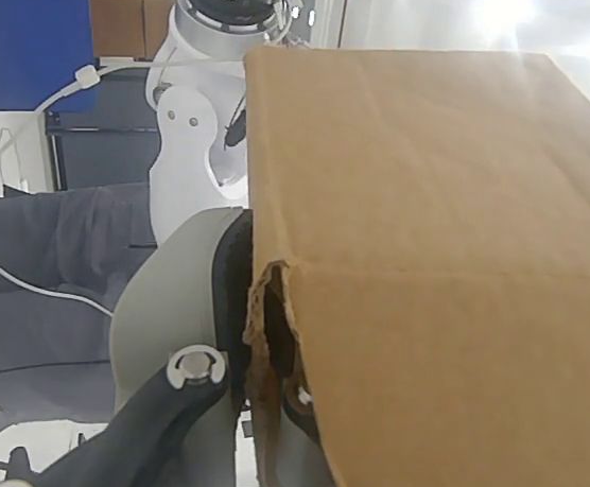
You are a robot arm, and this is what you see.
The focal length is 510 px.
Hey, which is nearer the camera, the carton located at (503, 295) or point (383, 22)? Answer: carton located at (503, 295)
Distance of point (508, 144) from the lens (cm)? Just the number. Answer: 10.5
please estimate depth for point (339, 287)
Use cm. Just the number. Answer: 7.9
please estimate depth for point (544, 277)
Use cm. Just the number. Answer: 8.4
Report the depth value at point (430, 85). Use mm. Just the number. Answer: 120
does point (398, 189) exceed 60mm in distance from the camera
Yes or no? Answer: yes
